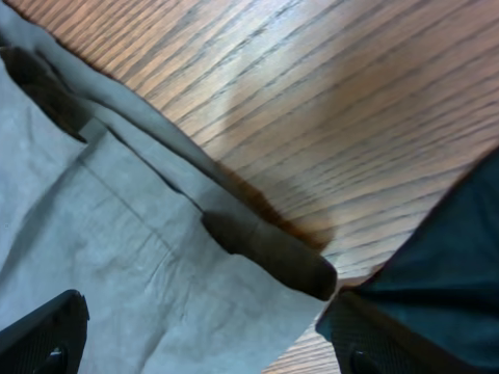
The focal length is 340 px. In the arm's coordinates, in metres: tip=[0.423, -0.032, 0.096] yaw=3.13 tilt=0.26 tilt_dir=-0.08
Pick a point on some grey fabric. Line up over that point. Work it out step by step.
Grey fabric: at (114, 233)
Where the gripper would land: (257, 176)
Offset right in the image ≈ -0.089 m
Offset up in the image ≈ -0.046 m
Image right, in the arm's axes = (cos(yaw), sin(yaw)) = (cos(3.13), sin(3.13)) = (-1.000, 0.012)
Image up, in the arm's axes = (-sin(yaw), cos(yaw)) = (-0.012, -1.000)
Move = offset right × image right + offset up × image up = -0.089 × (-1.000, 0.012) + (-0.046) × (-0.012, -1.000) = (0.090, 0.045) m
Goal = tip + move = (0.423, -0.032) + (0.090, 0.045) = (0.513, 0.013) m
Distance to move = √(0.090² + 0.045²) = 0.101 m
Lined up already (within 0.02 m)? 0.101 ≥ 0.02, so no
